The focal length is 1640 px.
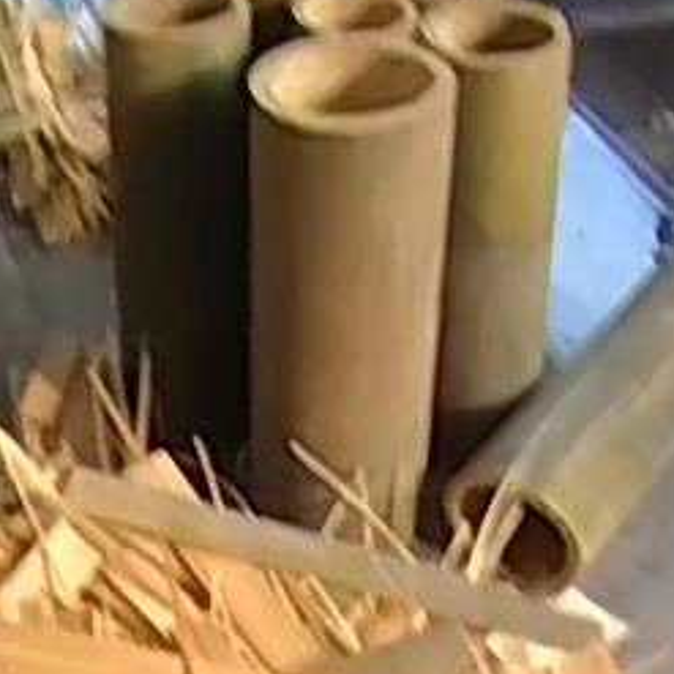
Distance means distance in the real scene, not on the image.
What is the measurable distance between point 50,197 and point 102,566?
0.491 m

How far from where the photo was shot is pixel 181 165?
87.5 cm

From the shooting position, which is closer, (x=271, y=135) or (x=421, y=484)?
(x=271, y=135)

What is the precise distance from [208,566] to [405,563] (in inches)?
3.88

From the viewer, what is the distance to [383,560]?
812 millimetres

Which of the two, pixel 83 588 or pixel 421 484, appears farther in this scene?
pixel 421 484

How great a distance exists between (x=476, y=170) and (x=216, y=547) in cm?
24.8

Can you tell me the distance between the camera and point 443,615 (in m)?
0.804

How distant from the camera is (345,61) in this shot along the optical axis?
0.829m

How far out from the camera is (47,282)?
1.152 metres

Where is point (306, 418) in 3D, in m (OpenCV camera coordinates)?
(-0.016, 0.044, 0.887)

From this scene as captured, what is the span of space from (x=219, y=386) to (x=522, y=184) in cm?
20.1

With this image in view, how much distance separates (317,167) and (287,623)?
223 mm

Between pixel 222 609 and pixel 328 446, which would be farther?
pixel 328 446

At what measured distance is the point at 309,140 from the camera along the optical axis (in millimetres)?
809

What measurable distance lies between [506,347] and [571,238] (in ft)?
1.063

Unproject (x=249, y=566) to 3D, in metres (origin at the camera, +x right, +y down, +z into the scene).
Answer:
(-0.043, 0.112, 0.795)

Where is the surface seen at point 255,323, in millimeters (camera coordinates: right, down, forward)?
(-44, -7, 887)

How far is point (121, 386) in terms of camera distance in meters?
1.001

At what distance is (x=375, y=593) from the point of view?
797 mm

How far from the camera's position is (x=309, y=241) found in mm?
833
